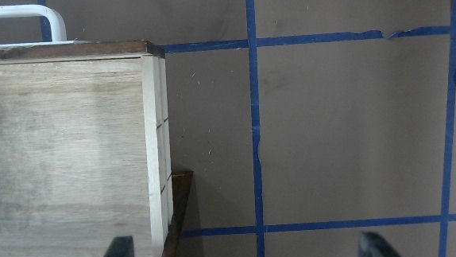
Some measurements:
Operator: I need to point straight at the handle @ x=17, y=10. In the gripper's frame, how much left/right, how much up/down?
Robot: left: 16.8 centimeters, then up: 12.1 centimeters
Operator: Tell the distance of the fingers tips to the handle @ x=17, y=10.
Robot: 24.9 centimeters
